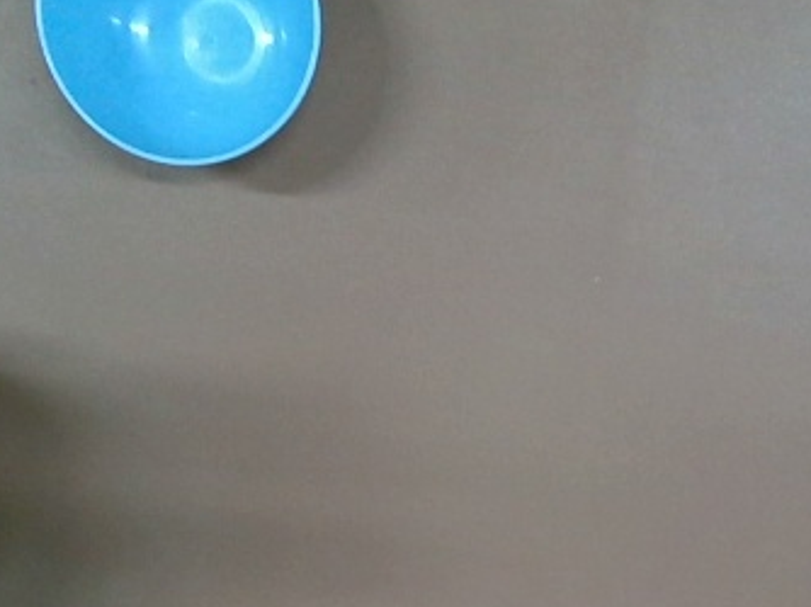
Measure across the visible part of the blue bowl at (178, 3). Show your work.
Actual span ≈ 13.4 cm
Edges: (37, 13), (319, 13)
Apparent span = 319 - 37 = 282 px
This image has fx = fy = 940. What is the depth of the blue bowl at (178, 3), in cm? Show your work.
Depth = focal length * actual span / apparent span = 940 * 13.4 / 282 = 44.7 cm
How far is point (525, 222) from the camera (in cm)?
52.1
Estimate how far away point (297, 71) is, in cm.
46.2
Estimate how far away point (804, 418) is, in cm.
54.9
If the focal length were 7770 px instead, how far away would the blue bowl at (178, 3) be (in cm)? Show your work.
Depth = focal length * actual span / apparent span = 7770 * 13.4 / 282 = 369.2 cm
